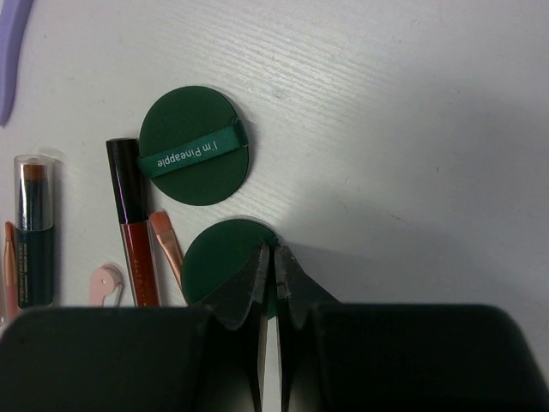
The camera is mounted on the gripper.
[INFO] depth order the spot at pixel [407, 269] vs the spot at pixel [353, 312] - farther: the spot at pixel [407, 269]
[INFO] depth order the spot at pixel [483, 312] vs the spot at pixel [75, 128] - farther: the spot at pixel [75, 128]
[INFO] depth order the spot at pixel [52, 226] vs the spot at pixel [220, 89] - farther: the spot at pixel [52, 226]
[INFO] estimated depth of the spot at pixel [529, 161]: 11.6cm
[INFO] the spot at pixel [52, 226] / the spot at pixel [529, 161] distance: 21.9cm
